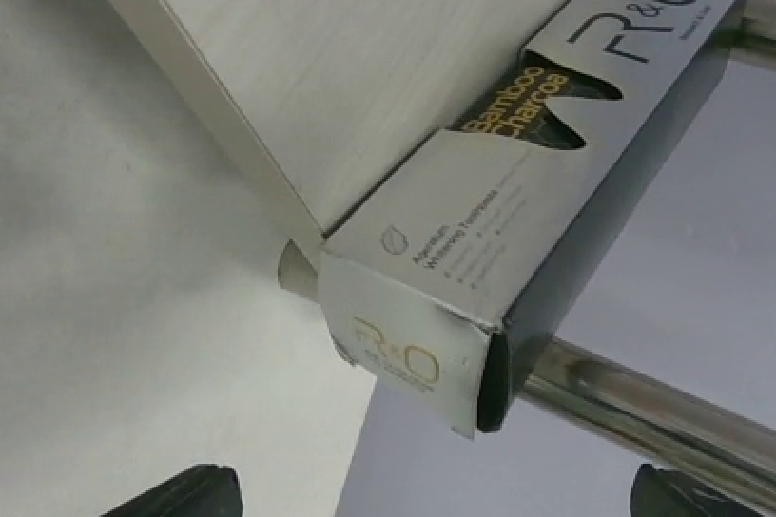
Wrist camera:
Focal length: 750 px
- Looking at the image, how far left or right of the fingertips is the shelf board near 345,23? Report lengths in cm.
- left: 1.6 centimeters
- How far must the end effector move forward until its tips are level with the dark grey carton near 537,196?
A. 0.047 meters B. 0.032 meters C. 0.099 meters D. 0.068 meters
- D.
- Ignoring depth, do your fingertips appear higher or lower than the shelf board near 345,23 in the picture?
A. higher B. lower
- B.
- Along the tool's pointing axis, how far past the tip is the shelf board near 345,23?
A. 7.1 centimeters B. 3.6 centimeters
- A.
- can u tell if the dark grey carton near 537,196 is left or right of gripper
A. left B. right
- B.
